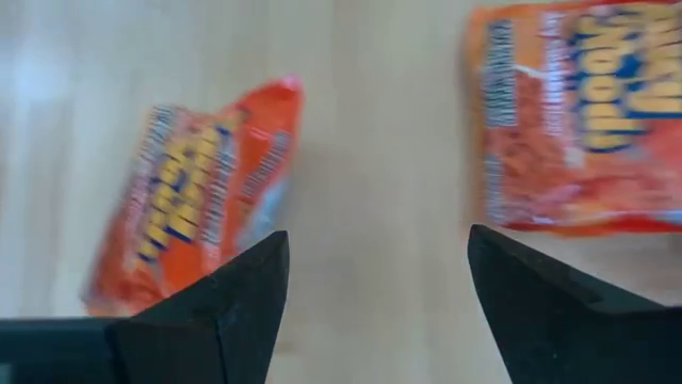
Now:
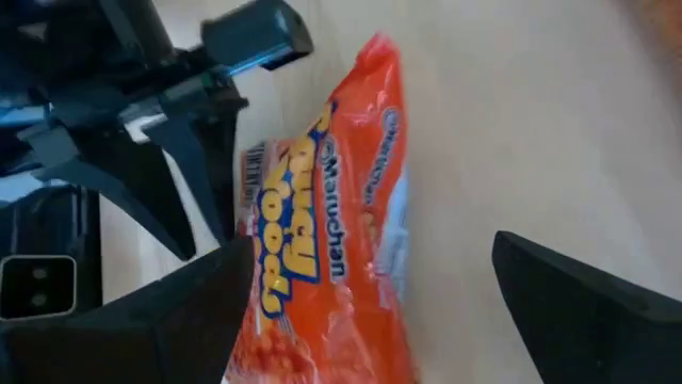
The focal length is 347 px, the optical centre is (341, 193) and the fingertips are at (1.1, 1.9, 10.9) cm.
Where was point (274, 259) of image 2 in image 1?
[161, 216]
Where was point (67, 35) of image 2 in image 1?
out of view
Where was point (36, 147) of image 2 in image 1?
out of view
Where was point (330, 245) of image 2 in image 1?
[208, 219]
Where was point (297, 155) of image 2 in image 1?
[203, 140]
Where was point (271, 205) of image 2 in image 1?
[169, 169]
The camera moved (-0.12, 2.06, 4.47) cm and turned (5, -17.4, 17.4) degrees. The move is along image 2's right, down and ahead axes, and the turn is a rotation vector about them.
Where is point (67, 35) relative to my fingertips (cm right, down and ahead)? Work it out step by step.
In image 1: out of view, so can't triangulate
Depth ≈ 12.6 cm
Right of the camera ≈ -10.1 cm
Down from the camera ≈ -5.8 cm
From the fingertips = (right, down, depth) - fingertips = (-10.1, -5.8, 12.6) - (1.1, 1.9, 10.9) = (-11.2, -7.7, 1.7) cm
Between the fingers? no
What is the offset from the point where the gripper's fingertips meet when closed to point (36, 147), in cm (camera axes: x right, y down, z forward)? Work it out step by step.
In image 1: out of view, so can't triangulate
Depth ≈ 14.0 cm
Right of the camera ≈ -12.5 cm
Down from the camera ≈ -1.9 cm
From the fingertips = (right, down, depth) - fingertips = (-12.5, -1.9, 14.0) - (1.1, 1.9, 10.9) = (-13.6, -3.8, 3.1) cm
Between the fingers? no
